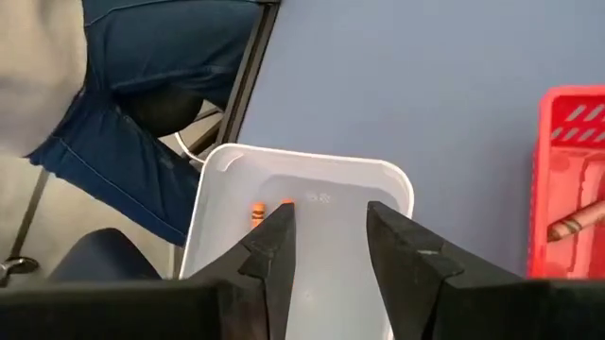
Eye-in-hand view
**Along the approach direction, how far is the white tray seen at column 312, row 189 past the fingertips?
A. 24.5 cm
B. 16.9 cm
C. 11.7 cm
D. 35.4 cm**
C

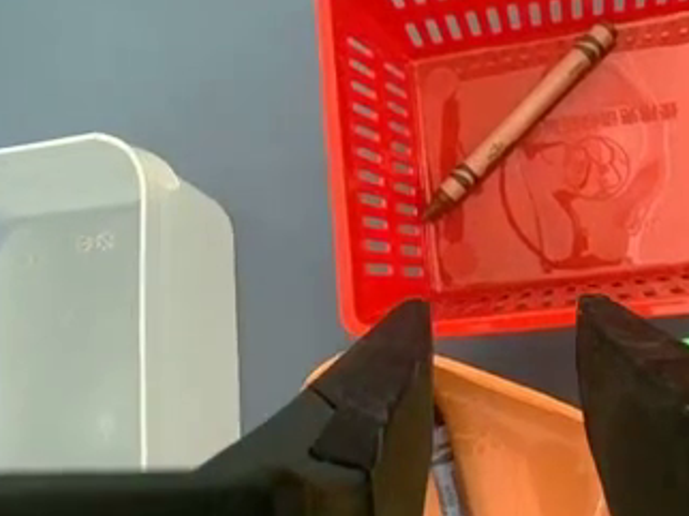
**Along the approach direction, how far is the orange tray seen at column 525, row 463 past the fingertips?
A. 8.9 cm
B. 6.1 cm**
A

